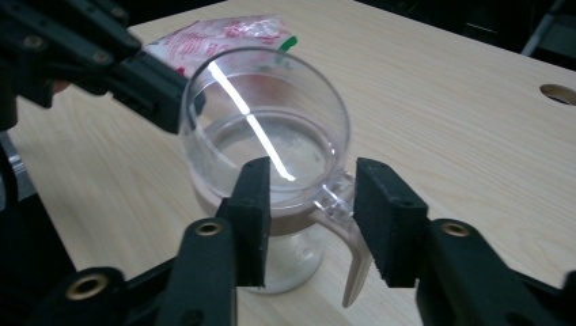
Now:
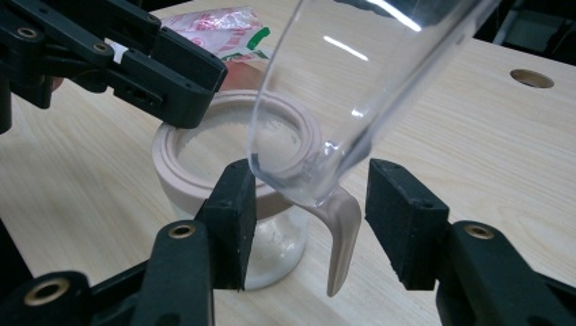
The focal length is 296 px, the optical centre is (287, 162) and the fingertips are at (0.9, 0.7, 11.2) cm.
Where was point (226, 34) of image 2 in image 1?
[254, 42]
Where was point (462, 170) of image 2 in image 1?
[482, 188]
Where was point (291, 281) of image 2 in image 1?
[308, 289]
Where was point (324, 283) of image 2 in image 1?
[339, 293]
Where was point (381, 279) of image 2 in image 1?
[395, 293]
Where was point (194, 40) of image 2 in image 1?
[225, 47]
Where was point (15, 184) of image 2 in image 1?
[58, 178]
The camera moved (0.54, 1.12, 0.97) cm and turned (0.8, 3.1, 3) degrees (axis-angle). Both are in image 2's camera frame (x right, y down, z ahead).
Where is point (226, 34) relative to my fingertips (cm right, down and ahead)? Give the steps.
In image 1: (254, 42)
Lens distortion: small
With the camera's turn undone = (254, 42) rotated by (-0.8, -3.1, -3) degrees = (232, 48)
Shift in y = 48 - 34 = 14 px
Pixels from centre = 48 - 162 = -114 px
Depth = (focal length × move down - pixels from centre × move ahead) / shift = (296 × 1.12 - (-114) × 0.97) / 14 = (331.52 - (-110.58)) / 14 = 442.1 / 14 = 31.6 cm
Right of the camera ≈ -6.6 cm
Down from the camera ≈ -13.8 cm
From the fingertips = (right, down, depth) - fingertips = (-6.6, -13.8, 31.6) - (0.9, 0.7, 11.2) = (-7.5, -14.5, 20.4) cm
Between the fingers? no
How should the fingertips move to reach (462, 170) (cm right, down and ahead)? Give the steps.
In image 1: (482, 188)
Lens distortion: small
With the camera's turn undone = (482, 188) rotated by (-0.8, -3.1, -3) degrees = (461, 182)
Shift in y = 182 - 170 = 12 px
Pixels from centre = 182 - 162 = 20 px
Depth = (focal length × move down - pixels from centre × move ahead) / shift = (296 × 1.12 - 20 × 0.97) / 12 = (331.52 - 19.4) / 12 = 312.12 / 12 = 26.0 cm
Right of the camera ≈ 15.5 cm
Down from the camera ≈ 0.7 cm
From the fingertips = (right, down, depth) - fingertips = (15.5, 0.7, 26.0) - (0.9, 0.7, 11.2) = (14.6, 0.0, 14.8) cm
Between the fingers? no
